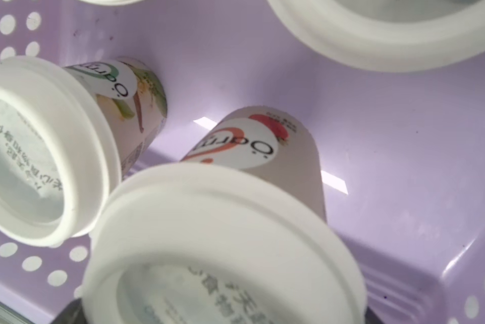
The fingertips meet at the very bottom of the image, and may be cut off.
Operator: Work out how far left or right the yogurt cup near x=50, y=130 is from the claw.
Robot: left: 0.056 m
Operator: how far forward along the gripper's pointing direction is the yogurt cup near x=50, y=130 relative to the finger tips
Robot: about 0.036 m
